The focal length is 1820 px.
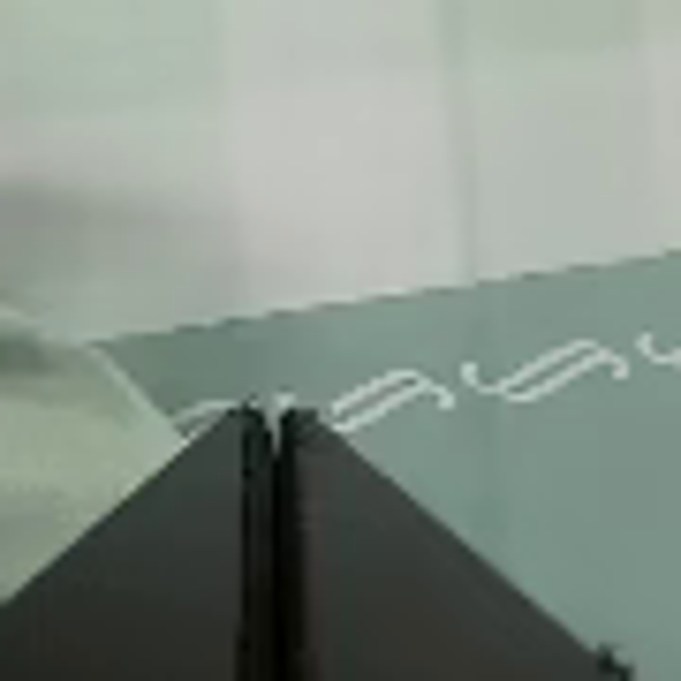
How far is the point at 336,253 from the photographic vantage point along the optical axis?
32.6 cm

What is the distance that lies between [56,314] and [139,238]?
0.019 metres

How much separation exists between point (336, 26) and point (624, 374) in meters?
0.086

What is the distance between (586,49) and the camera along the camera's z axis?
33.1 centimetres

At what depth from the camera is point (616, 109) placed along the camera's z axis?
1.097 feet

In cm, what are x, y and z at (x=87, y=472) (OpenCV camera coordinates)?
(-4.5, 2.3, 32.2)

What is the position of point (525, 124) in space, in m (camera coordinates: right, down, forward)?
(0.034, -0.039, 0.330)

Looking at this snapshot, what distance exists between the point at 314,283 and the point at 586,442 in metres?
0.062

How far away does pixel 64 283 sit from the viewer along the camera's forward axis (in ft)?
1.032

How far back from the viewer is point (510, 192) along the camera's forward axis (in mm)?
332

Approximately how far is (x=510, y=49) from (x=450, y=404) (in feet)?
0.217

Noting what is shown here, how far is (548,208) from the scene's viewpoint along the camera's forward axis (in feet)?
1.098

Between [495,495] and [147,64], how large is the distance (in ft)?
0.340

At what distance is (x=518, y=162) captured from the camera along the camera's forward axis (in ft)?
1.088

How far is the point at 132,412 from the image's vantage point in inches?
12.67

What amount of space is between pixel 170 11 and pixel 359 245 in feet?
0.178

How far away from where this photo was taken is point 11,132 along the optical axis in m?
0.307

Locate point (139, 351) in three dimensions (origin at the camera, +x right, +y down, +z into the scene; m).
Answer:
(-0.035, 0.002, 0.321)
